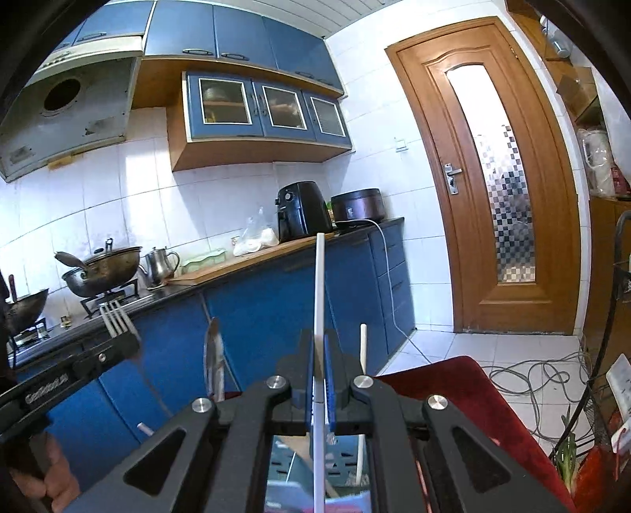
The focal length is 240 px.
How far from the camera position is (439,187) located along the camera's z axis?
1.190 metres

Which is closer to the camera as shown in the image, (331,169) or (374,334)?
(374,334)

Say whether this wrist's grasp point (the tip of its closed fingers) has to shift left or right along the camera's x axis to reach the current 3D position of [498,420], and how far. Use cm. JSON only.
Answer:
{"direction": "right", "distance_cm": 24.8}

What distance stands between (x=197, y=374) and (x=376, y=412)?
26.32 inches

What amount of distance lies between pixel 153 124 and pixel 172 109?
0.144 metres

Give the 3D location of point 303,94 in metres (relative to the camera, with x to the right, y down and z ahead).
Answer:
(-0.079, -1.068, 1.157)

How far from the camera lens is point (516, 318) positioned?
1.056 m

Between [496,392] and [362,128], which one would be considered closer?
[496,392]

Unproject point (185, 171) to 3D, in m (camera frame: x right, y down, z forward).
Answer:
(-0.658, -0.515, 1.012)

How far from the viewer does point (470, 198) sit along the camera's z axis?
1.093 m

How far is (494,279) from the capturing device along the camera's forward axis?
1.122 m

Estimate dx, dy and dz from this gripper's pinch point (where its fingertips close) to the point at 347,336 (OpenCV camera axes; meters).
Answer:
(0.138, 0.239, 0.914)

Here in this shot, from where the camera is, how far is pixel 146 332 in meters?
0.492

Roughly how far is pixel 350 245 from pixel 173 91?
1181 millimetres

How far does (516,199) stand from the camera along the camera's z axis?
0.911 meters

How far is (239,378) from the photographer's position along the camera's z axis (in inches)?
26.37

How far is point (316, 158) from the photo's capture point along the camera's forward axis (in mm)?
1544

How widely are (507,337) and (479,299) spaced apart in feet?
1.014

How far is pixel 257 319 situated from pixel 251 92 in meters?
1.070

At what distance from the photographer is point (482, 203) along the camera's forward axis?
105.3 centimetres

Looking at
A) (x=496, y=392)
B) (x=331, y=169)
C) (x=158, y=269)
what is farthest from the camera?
(x=331, y=169)

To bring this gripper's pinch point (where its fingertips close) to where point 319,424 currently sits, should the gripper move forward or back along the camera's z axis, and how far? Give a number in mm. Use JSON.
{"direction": "back", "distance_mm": 27}

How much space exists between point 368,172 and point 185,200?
1130mm

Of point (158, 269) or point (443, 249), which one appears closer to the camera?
point (158, 269)

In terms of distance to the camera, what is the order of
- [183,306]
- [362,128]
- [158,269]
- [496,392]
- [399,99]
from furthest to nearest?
[362,128] → [399,99] → [158,269] → [183,306] → [496,392]

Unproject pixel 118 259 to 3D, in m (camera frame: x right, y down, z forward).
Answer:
(-0.593, -0.042, 0.547)

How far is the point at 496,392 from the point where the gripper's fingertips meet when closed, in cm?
34.2
